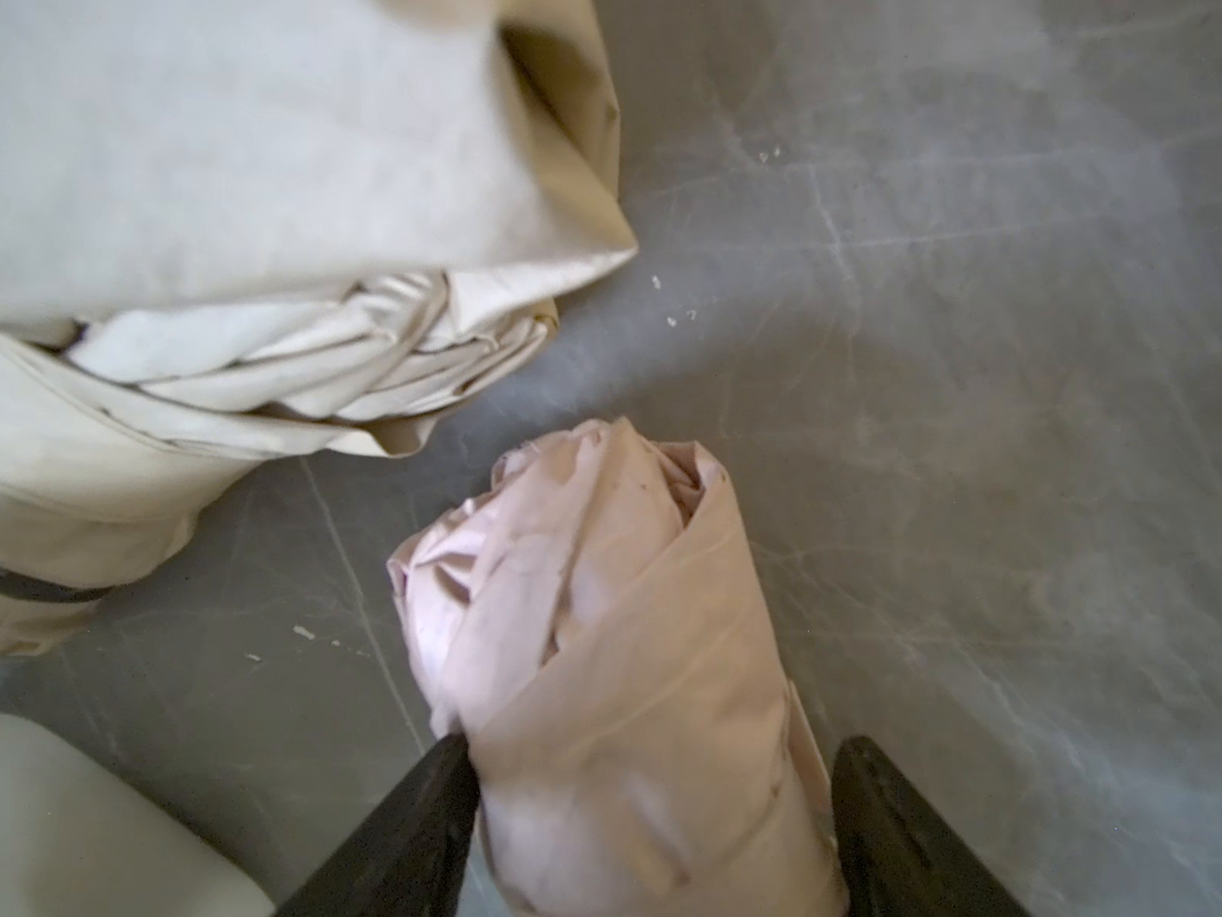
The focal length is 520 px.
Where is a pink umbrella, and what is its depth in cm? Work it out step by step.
Position in the image: (612, 645)
Endpoints: (469, 755), (779, 653)
Span in the image = √((779 − 469)² + (755 − 653)²) = 326 px
Real span ≈ 5.2 cm
Distance from the camera = focal length × real span ÷ span in the image = 520 × 5.2 ÷ 326 = 8.3 cm
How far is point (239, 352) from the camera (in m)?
0.074
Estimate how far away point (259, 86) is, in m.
0.044
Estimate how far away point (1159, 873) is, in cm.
12.0
